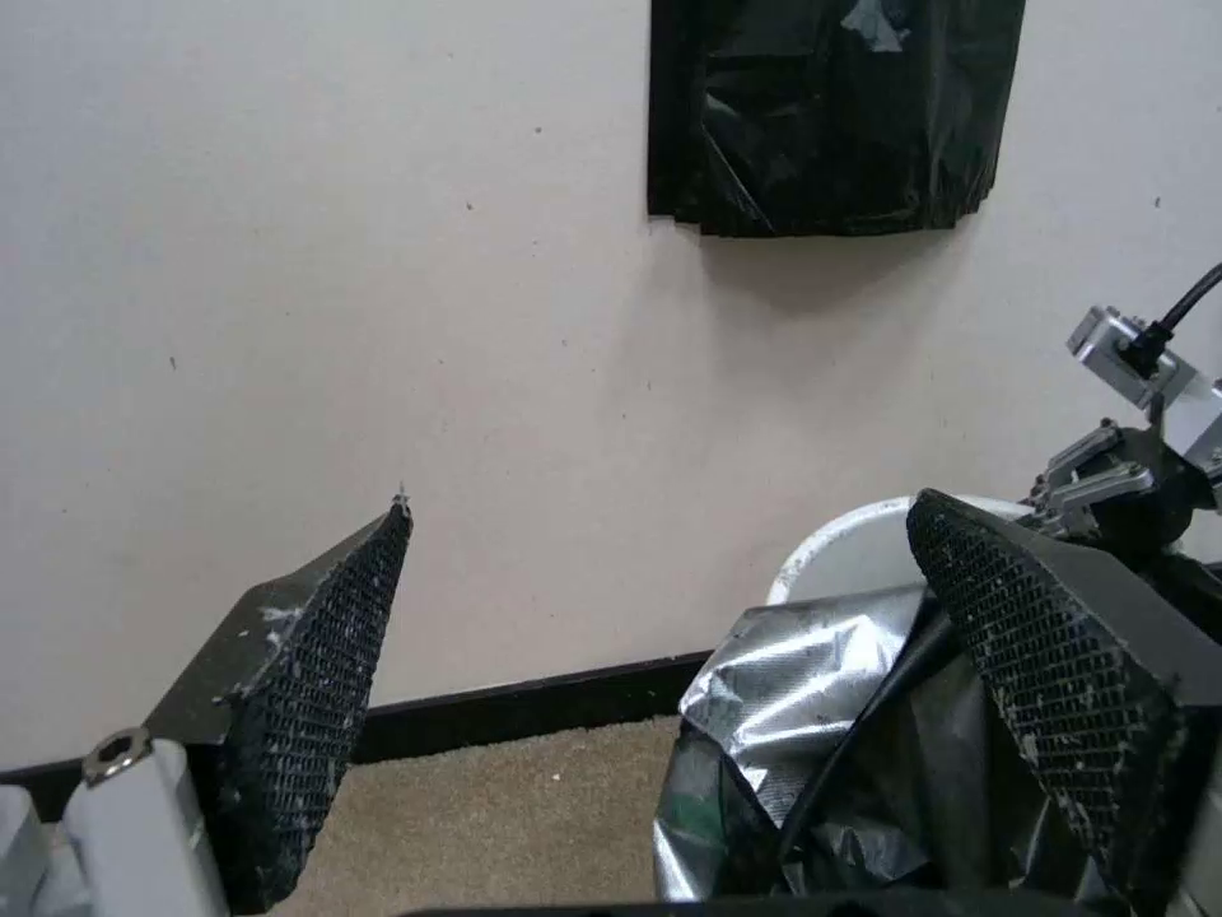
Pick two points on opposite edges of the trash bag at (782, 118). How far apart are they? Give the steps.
Physical size ≈ 30.4 cm
Opposite edges: (649, 118), (1003, 118)
Size in pixels = 1003 - 649 = 354 px
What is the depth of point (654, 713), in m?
0.69
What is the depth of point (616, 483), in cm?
61.5
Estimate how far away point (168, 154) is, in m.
0.47
